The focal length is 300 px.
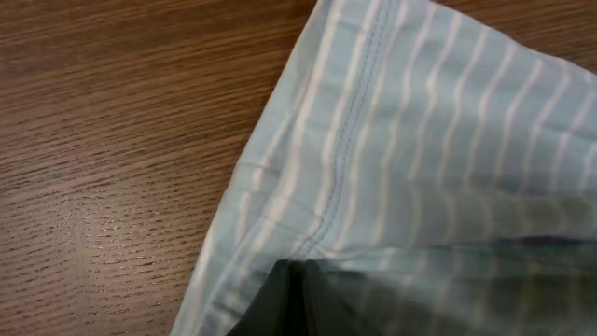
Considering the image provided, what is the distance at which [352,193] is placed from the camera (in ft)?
0.342

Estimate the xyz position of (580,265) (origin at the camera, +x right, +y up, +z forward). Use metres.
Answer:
(0.095, -0.033, 0.101)

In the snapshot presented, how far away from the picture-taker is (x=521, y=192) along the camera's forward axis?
0.347ft

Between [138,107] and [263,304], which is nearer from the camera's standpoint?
[263,304]

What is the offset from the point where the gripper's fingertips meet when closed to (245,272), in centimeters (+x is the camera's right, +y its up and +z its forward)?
(-1.7, 0.0, 0.5)

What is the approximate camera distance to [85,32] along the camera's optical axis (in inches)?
4.61

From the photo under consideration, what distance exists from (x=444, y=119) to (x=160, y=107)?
0.104 meters

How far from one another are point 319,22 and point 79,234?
0.375 feet

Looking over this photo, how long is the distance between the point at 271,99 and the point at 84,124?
0.070m

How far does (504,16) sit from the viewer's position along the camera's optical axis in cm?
12.3

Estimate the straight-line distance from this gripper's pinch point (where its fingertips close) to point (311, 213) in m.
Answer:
0.021

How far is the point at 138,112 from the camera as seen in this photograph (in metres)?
0.112

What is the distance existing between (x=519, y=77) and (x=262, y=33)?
0.099 meters

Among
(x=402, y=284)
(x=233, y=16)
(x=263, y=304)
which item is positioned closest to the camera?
(x=263, y=304)

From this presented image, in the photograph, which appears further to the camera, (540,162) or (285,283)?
(540,162)

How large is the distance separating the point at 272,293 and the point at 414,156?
0.068 m

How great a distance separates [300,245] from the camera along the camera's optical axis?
0.101 meters

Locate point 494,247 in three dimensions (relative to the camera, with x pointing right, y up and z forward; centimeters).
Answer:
(6.7, -2.7, 10.2)

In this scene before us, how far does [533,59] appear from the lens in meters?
0.114

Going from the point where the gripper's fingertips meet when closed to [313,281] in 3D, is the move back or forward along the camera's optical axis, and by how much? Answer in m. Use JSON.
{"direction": "back", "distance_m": 0.018}

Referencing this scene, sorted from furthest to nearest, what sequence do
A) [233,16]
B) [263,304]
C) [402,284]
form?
[233,16]
[402,284]
[263,304]

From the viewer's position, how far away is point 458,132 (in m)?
0.109

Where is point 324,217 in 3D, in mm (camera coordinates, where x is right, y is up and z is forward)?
(8, -17, 102)

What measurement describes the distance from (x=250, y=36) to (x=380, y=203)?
8.0 cm

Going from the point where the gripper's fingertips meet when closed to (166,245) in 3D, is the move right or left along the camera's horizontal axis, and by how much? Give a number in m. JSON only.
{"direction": "left", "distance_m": 0.044}

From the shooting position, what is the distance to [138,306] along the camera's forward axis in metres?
0.099

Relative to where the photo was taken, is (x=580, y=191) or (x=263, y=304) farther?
(x=580, y=191)
